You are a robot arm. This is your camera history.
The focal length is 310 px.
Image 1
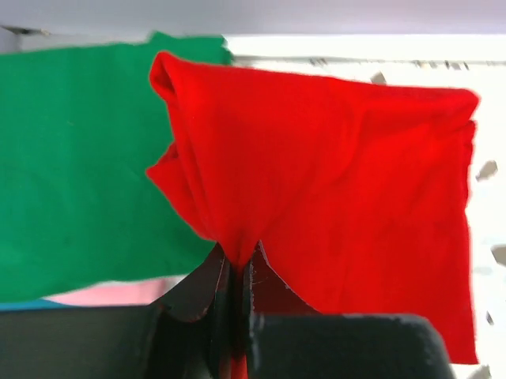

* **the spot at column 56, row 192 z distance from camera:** 243 mm
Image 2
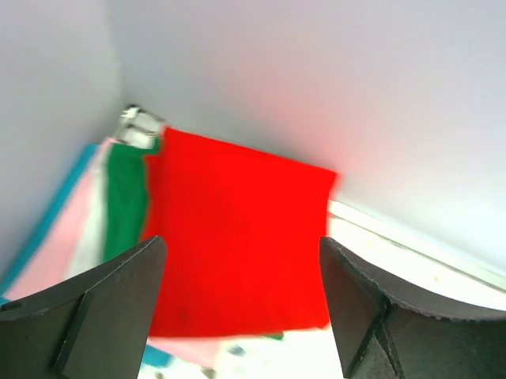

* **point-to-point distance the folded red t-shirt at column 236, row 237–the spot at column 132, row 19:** 244 mm
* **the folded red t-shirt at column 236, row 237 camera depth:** 353 mm
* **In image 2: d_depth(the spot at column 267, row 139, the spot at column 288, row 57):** 129 mm
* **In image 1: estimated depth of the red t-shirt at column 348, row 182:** 215 mm
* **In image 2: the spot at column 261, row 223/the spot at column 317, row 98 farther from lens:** The spot at column 261, row 223
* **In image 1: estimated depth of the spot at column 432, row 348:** 31 mm
